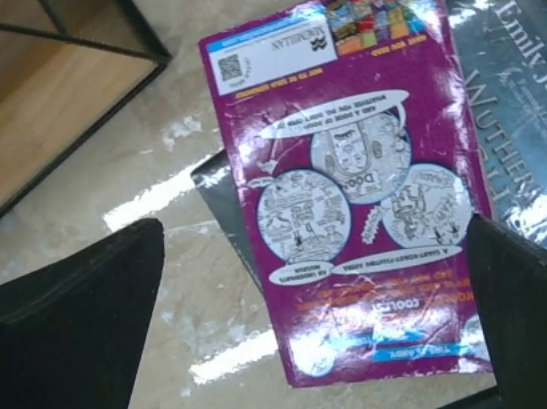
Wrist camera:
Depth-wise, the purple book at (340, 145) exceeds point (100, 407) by 14.4 centimetres.
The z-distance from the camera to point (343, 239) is 26.6 centimetres.
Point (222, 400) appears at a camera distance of 36.2 centimetres.
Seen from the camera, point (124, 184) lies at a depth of 36.3 centimetres.
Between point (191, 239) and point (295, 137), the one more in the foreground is point (295, 137).
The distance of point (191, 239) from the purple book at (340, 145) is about 13.8 centimetres.
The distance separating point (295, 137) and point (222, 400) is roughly 19.5 centimetres.
